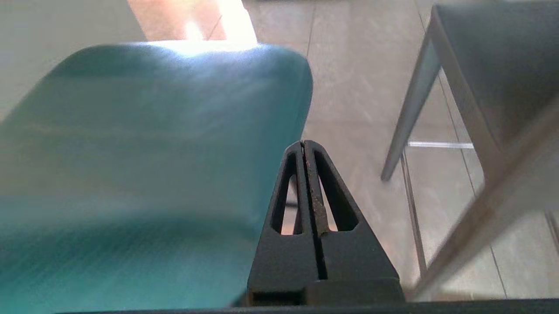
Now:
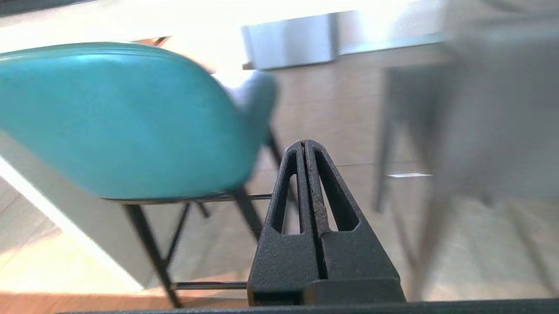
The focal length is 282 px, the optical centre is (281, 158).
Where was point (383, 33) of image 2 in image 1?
out of view
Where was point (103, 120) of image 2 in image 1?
out of view
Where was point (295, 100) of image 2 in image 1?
[303, 38]
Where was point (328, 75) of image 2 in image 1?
[345, 11]
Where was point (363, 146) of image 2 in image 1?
[376, 102]
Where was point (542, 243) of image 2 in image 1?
out of view
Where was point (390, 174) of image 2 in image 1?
[404, 138]
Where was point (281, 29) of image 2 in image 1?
out of view
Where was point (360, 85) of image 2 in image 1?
[380, 26]
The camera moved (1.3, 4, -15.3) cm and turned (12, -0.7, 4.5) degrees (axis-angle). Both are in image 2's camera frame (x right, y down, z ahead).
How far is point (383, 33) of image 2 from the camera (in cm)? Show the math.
Same point in image 1: out of view, so can't triangulate
Estimated depth ≈ 205.4 cm
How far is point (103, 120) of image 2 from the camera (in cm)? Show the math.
Same point in image 1: out of view, so can't triangulate
Estimated depth ≈ 37.5 cm
